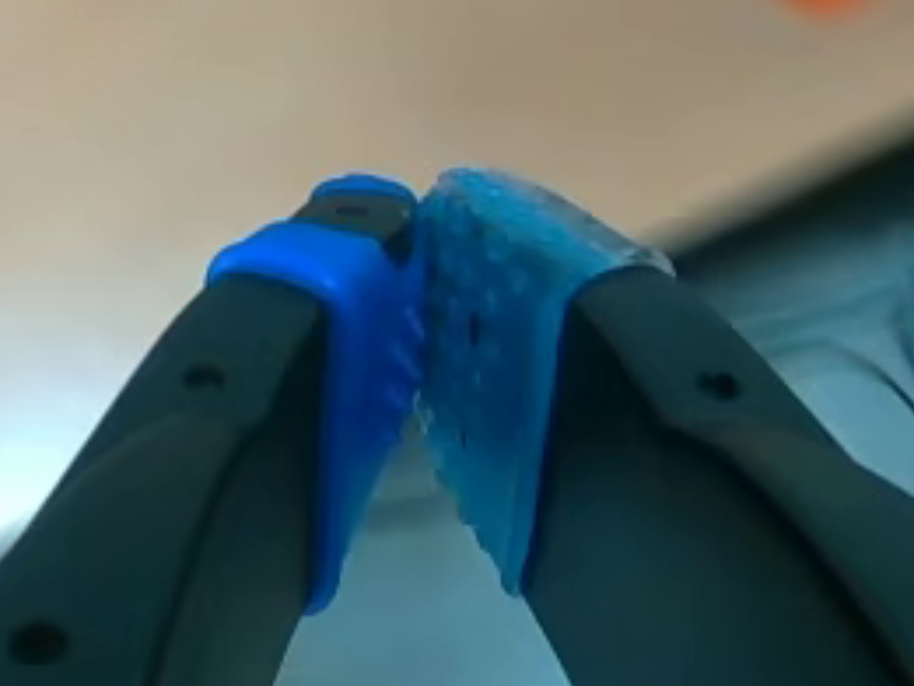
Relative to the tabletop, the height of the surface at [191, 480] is 367 mm.
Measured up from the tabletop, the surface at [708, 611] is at 352 mm.
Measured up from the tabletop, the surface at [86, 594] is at 377 mm.
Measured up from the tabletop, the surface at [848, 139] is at 0 mm.
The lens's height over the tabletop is 442 mm.
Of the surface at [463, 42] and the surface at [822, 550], the surface at [822, 550] is higher.
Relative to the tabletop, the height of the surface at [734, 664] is 354 mm.
